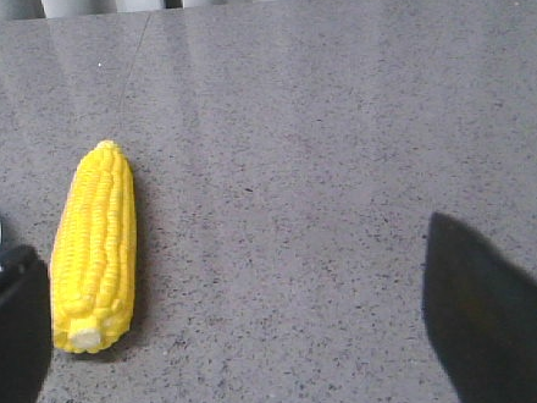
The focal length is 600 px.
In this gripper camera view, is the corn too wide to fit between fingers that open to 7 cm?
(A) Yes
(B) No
B
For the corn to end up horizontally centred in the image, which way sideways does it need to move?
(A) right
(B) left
A
